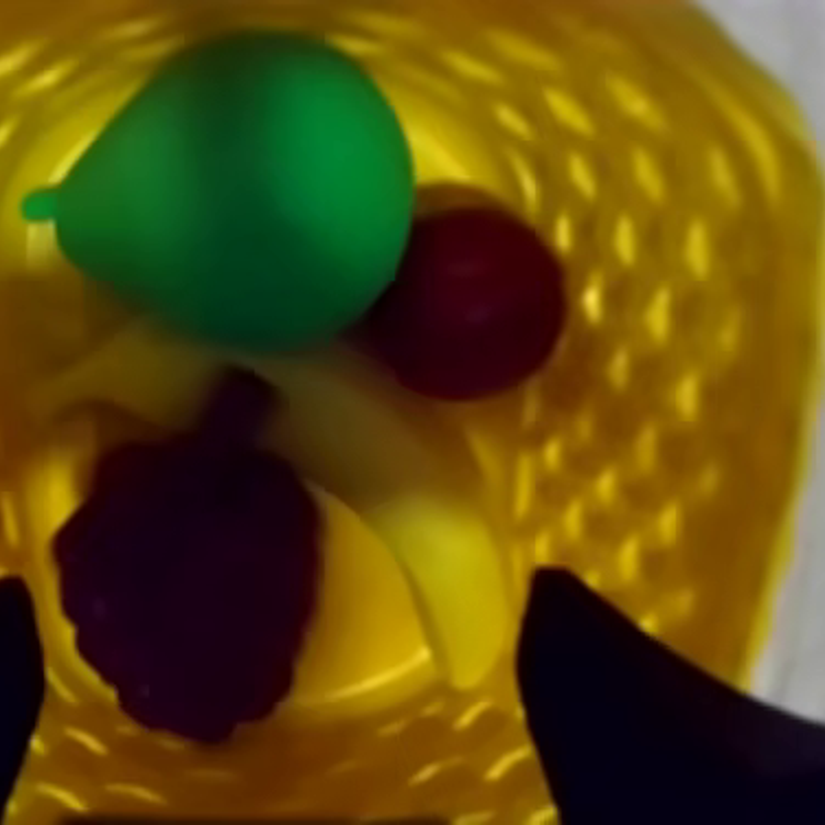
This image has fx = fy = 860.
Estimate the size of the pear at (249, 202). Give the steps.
Actual size ~ 6.3 cm
Edge pixels: (141, 88), (359, 317)
Apparent size = sqrt((359 - 141)**2 + (317 - 88)**2) = 316 px
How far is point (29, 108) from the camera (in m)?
0.16
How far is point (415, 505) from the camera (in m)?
0.21
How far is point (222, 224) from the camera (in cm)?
15.6
